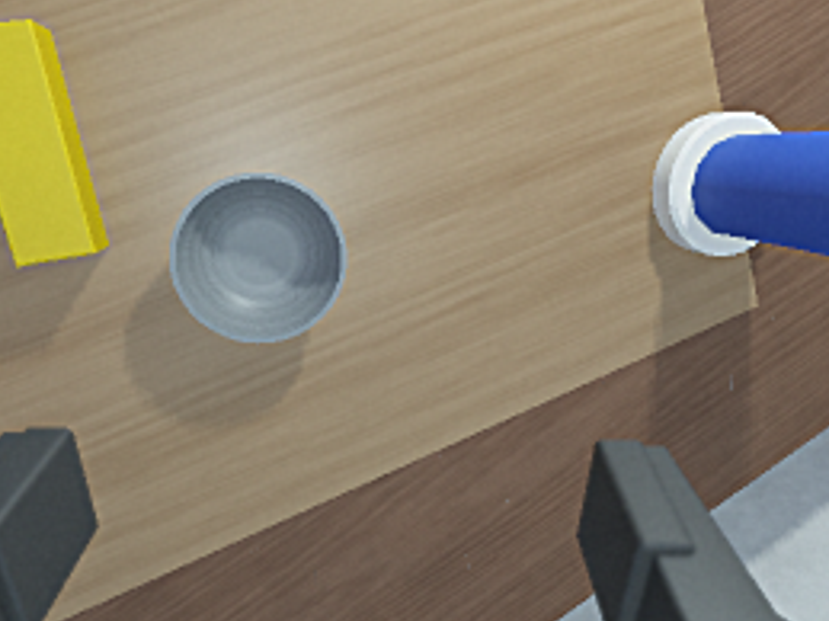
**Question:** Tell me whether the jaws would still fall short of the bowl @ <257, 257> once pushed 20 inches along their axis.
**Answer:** no

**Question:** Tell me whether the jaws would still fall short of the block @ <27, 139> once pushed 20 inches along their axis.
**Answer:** no

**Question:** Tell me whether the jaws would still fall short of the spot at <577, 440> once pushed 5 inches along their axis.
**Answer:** yes

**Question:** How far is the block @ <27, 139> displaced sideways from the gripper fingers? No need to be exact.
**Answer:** 6 inches left

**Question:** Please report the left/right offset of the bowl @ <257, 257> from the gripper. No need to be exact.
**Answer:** 3 inches left

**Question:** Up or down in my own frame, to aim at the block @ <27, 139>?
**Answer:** up

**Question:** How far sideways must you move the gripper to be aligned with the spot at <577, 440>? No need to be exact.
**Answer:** 5 inches right

